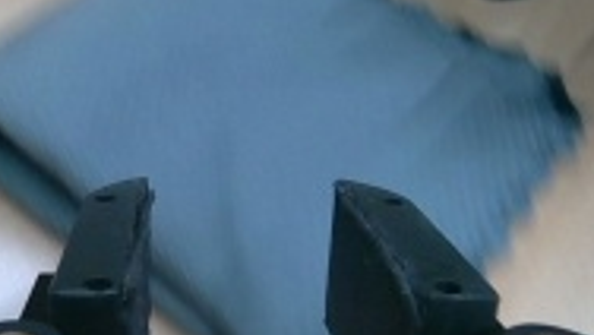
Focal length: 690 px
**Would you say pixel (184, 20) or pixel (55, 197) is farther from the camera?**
pixel (184, 20)

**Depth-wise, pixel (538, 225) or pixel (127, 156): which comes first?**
pixel (127, 156)

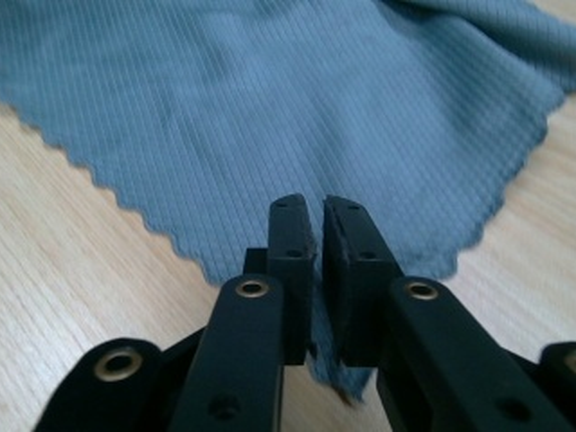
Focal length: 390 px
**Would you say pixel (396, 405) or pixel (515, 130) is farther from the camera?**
pixel (515, 130)

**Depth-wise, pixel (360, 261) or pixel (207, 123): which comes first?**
pixel (360, 261)

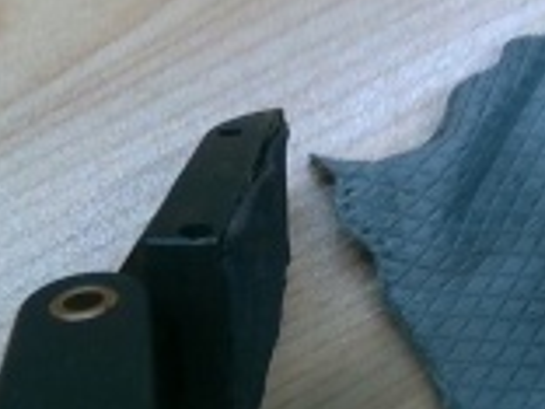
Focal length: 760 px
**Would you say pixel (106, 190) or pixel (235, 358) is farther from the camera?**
pixel (106, 190)

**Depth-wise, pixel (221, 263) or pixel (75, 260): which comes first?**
pixel (221, 263)

